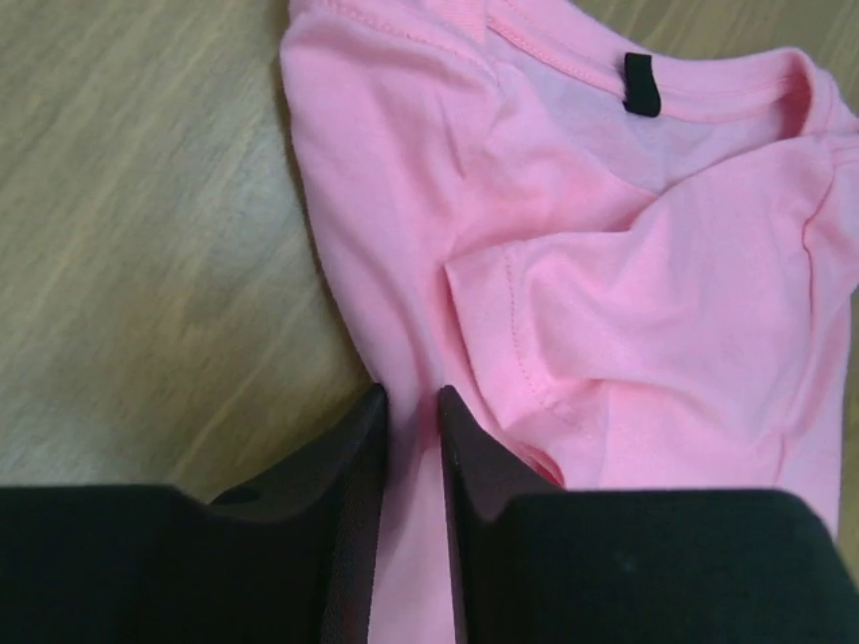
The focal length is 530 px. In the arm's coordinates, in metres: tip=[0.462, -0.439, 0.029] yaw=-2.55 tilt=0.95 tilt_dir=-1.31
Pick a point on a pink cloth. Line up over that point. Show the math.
Pink cloth: at (624, 282)
Going straight down, the gripper lands at: (412, 386)
Error right in the picture ≈ 0.072 m
Error up in the picture ≈ 0.031 m
Picture right, in the arm's axes = (cos(yaw), sin(yaw)) = (cos(-2.55), sin(-2.55)) = (-0.830, -0.558)
Picture up, in the arm's axes = (-sin(yaw), cos(yaw)) = (0.558, -0.830)
Move = error right × picture right + error up × picture up = 0.072 × (-0.830, -0.558) + 0.031 × (0.558, -0.830) = (-0.042, -0.066) m
Goal = tip + move = (0.462, -0.439) + (-0.042, -0.066) = (0.420, -0.505) m
Distance to move = √((-0.042)² + (-0.066)²) = 0.078 m
Lined up to begin with (within 0.02 m)? 0.078 ≥ 0.02, so no
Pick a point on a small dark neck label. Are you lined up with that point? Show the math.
Small dark neck label: at (642, 101)
Going straight down, the gripper lands at: (412, 386)
Error right in the picture ≈ 0.087 m
Error up in the picture ≈ 0.096 m
Picture right, in the arm's axes = (cos(yaw), sin(yaw)) = (cos(-2.55), sin(-2.55)) = (-0.830, -0.558)
Picture up, in the arm's axes = (-sin(yaw), cos(yaw)) = (0.558, -0.830)
Move = error right × picture right + error up × picture up = 0.087 × (-0.830, -0.558) + 0.096 × (0.558, -0.830) = (-0.019, -0.128) m
Goal = tip + move = (0.462, -0.439) + (-0.019, -0.128) = (0.443, -0.567) m
Distance to move = √((-0.019)² + (-0.128)²) = 0.129 m
Lined up (within 0.02 m)? 0.129 ≥ 0.02, so no
